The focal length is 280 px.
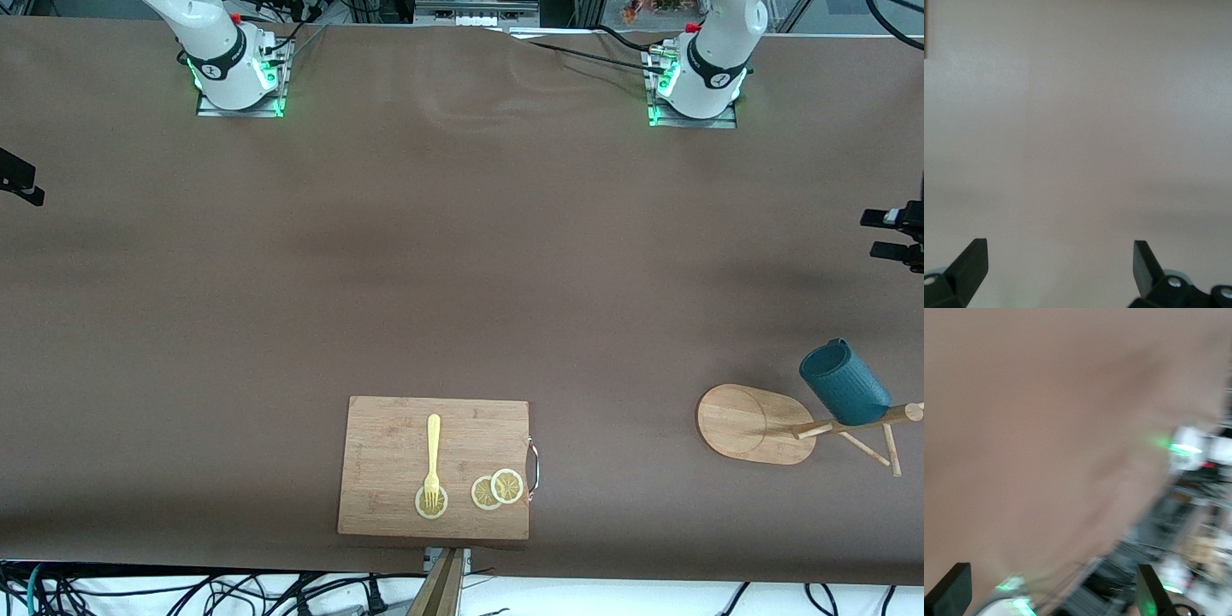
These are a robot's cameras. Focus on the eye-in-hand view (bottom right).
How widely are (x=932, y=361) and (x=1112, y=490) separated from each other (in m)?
0.67

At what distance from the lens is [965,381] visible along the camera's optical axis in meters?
0.46

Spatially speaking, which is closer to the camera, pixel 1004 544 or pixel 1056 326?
pixel 1056 326

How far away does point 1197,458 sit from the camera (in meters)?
1.24

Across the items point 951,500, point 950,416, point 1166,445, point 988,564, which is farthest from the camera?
point 1166,445

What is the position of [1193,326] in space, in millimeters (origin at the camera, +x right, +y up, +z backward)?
(443, 521, -1077)

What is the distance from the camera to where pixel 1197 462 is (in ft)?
4.13

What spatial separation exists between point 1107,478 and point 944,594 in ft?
2.61

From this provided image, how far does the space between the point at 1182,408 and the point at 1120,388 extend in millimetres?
533

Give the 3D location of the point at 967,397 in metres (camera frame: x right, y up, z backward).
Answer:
(-0.186, 0.107, -0.465)

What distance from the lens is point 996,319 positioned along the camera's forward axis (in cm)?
46.7

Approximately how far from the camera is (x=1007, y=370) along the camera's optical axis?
1.670 ft

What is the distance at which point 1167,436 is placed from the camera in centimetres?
118.1

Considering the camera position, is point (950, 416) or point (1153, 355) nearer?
point (950, 416)

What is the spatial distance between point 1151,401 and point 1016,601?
0.75 m

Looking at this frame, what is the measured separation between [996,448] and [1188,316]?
90.0 centimetres

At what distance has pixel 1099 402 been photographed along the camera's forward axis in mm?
751

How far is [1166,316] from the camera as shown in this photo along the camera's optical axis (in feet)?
2.94

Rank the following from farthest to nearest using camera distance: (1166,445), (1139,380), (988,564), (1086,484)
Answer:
(1166,445)
(1139,380)
(1086,484)
(988,564)

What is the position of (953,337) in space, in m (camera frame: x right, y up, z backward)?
(-0.191, 0.190, -0.422)

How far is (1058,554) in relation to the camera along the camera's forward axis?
80.0 cm

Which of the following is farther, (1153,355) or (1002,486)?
(1153,355)

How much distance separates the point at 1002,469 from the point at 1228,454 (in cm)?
104.9
